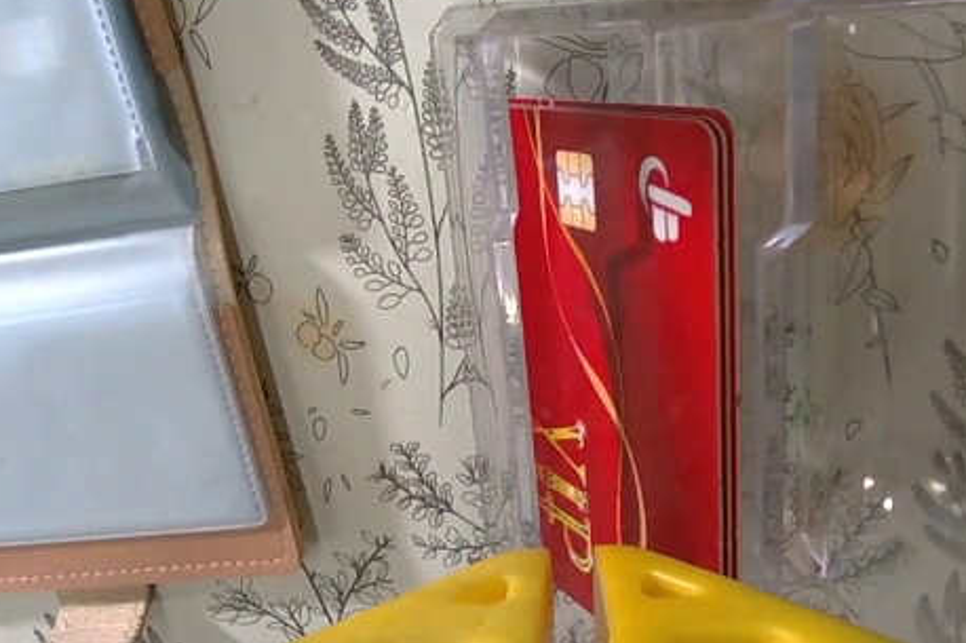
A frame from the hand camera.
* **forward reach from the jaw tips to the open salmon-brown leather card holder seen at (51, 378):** 64 mm
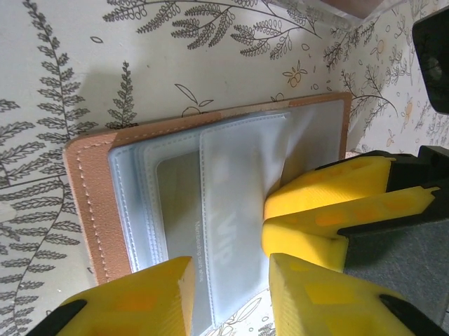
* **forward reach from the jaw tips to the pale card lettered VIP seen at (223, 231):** 27 mm
